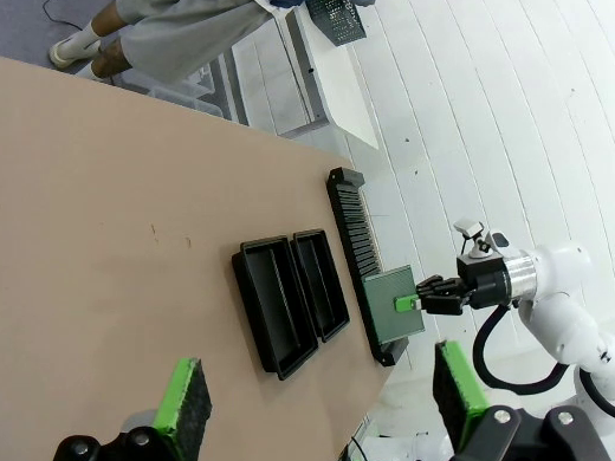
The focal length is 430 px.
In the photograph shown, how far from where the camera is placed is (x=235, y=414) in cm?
47.8

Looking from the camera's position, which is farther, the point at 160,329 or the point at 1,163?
the point at 160,329

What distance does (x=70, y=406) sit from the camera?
29.2cm

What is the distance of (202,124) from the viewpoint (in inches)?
23.25

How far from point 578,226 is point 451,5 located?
4.190 ft

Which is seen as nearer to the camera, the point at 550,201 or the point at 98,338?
the point at 98,338

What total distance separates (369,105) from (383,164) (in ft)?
1.049

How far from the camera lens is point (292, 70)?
93.57 inches

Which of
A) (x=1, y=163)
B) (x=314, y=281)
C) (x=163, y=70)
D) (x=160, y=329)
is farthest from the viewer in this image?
(x=163, y=70)

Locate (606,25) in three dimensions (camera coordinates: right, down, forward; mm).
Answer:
(1468, -1023, 1578)

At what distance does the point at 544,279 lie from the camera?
2.061 ft

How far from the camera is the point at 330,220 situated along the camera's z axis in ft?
3.109

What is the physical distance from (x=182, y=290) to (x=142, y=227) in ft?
0.275

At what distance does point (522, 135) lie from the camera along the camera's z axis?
5.919 feet

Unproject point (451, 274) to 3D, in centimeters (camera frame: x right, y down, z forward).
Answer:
(69.2, 21.6, 198.4)

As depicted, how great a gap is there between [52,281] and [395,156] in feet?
6.321

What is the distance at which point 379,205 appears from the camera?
2131 mm
